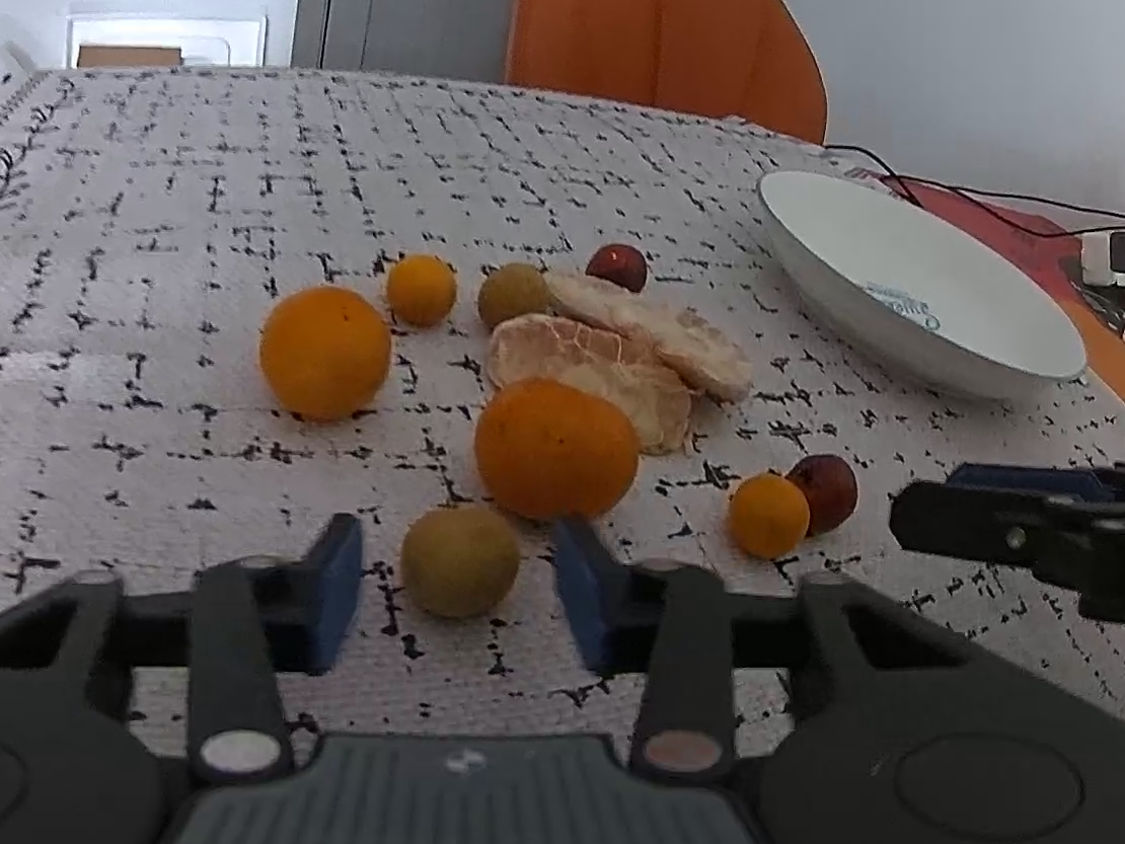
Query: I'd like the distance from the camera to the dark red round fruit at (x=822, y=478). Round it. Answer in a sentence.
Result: Looking through the camera, the dark red round fruit at (x=822, y=478) is about 21 centimeters away.
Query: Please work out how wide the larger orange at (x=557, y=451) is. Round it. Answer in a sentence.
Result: The real-world width of the larger orange at (x=557, y=451) is close to 4 centimeters.
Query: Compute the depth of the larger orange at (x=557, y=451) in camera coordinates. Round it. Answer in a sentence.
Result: The larger orange at (x=557, y=451) has a depth from the camera of 18 centimeters.
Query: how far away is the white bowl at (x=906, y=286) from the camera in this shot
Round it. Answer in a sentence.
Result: In camera coordinates, the white bowl at (x=906, y=286) has a depth of 38 centimeters.
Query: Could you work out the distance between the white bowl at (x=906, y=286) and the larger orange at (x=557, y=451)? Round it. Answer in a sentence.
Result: The estimated distance from the larger orange at (x=557, y=451) to the white bowl at (x=906, y=286) is 32 centimeters.
